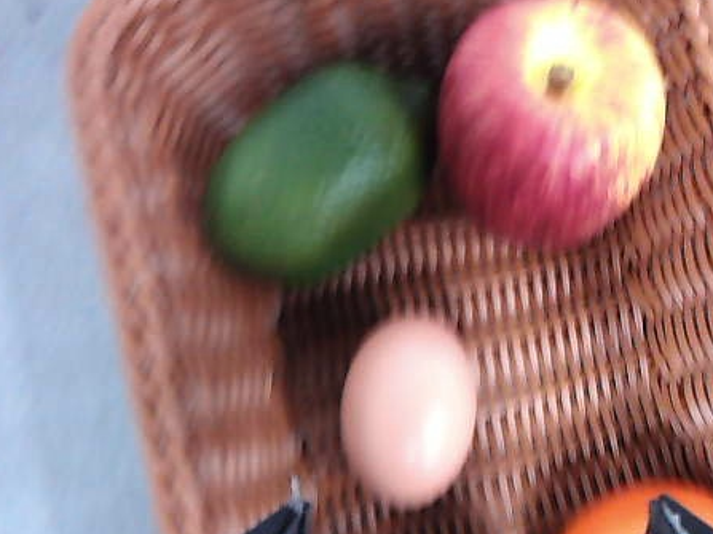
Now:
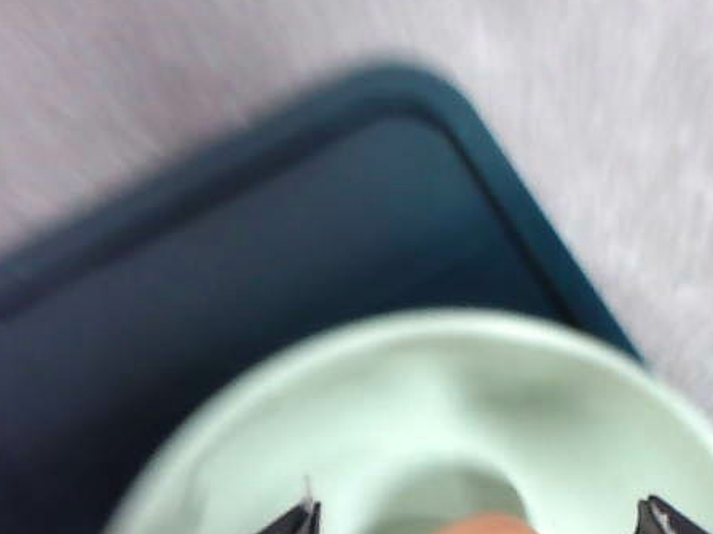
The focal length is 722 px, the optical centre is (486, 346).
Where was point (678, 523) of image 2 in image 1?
on the gripper
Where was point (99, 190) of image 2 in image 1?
out of view
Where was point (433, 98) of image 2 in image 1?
out of view
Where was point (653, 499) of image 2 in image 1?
on the gripper
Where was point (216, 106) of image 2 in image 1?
out of view
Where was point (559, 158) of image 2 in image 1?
out of view
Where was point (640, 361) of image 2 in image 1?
out of view
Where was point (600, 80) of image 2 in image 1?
out of view
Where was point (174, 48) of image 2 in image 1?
out of view
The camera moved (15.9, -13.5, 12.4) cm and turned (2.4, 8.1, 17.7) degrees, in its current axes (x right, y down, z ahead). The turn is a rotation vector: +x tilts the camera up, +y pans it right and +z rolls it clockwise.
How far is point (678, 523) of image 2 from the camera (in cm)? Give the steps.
Same point in image 1: it moves with the camera, so can't triangulate
Depth ≈ 11.6 cm
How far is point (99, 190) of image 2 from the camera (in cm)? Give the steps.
Same point in image 1: out of view, so can't triangulate
Depth ≈ 19.9 cm
